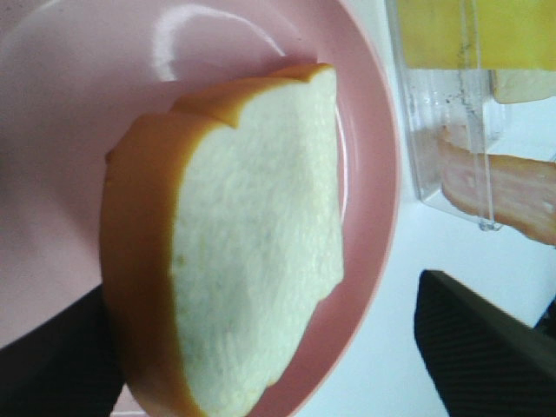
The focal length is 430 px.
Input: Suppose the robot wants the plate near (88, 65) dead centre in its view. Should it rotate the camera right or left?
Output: left
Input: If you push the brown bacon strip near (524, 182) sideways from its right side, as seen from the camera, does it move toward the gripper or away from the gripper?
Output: toward the gripper
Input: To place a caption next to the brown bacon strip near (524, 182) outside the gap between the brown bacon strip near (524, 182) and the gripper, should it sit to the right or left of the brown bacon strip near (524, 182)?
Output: right
